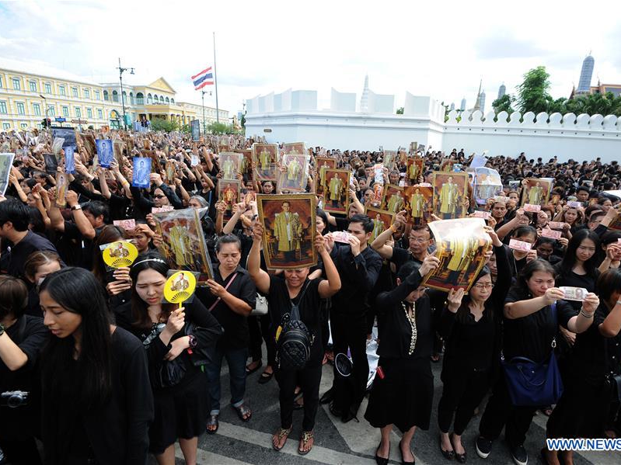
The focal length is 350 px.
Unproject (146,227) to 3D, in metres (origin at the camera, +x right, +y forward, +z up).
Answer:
(-1.73, 3.74, 0.06)

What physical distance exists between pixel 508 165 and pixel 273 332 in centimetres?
1895

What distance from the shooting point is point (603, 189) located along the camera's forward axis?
9197 mm

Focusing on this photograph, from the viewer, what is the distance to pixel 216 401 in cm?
383

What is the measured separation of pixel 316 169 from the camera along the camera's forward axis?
314 inches

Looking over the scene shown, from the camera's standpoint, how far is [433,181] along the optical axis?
5359 mm

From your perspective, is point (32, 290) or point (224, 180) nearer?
point (32, 290)

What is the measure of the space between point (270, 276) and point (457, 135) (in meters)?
30.4

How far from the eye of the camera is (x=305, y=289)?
327 cm

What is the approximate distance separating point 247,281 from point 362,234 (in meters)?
1.31

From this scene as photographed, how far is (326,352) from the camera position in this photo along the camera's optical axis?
16.5 feet

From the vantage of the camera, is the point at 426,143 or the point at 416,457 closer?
the point at 416,457

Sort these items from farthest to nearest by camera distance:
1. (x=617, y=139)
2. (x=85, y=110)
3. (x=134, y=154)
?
1. (x=85, y=110)
2. (x=617, y=139)
3. (x=134, y=154)

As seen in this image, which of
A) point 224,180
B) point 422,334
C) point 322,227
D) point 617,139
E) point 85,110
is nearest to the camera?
point 422,334

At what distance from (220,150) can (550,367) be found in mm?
12625

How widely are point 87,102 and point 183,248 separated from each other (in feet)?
276

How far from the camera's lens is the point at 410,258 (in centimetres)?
414

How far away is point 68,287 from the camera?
1.84 m

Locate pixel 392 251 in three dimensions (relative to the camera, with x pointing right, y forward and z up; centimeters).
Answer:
(95, 404, -23)

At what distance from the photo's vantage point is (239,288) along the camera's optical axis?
3.43 metres

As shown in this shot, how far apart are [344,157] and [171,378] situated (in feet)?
44.8

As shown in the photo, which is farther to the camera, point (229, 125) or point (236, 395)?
point (229, 125)

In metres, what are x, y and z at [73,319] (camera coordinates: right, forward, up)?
(-1.25, 1.88, -0.46)
